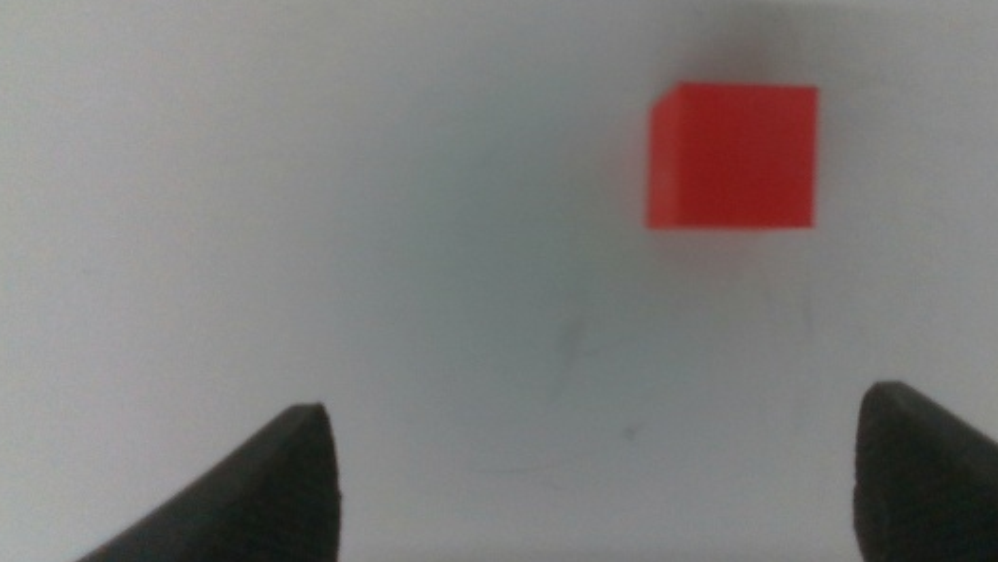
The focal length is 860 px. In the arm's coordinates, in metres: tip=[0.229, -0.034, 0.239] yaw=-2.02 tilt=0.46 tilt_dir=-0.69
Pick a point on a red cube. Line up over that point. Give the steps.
Red cube: at (733, 156)
Spot straight below the gripper: (533, 351)
Gap right in the picture ≈ 0.064 m
Gap up in the picture ≈ 0.063 m
Picture right, in the arm's axes = (cos(yaw), sin(yaw)) = (cos(-2.02), sin(-2.02)) = (-0.434, -0.901)
Picture up, in the arm's axes = (-sin(yaw), cos(yaw)) = (0.901, -0.434)
Move = gap right × picture right + gap up × picture up = 0.064 × (-0.434, -0.901) + 0.063 × (0.901, -0.434) = (0.029, -0.085) m
Target = tip + move = (0.229, -0.034) + (0.029, -0.085) = (0.258, -0.119) m
Distance to move = √(0.029² + (-0.085)²) = 0.090 m
Lined up to begin with (within 0.02 m)? 0.090 ≥ 0.02, so no
